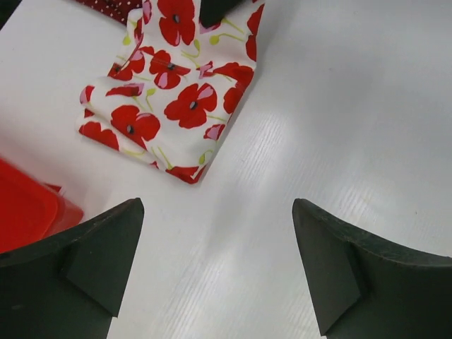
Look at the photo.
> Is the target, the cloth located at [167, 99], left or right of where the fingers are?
left
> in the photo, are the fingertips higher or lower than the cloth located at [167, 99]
In the photo, the fingertips appear lower than the cloth located at [167, 99].
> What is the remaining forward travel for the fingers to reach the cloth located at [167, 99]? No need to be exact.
About 9 in along the axis.
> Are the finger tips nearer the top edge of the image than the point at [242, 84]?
No.
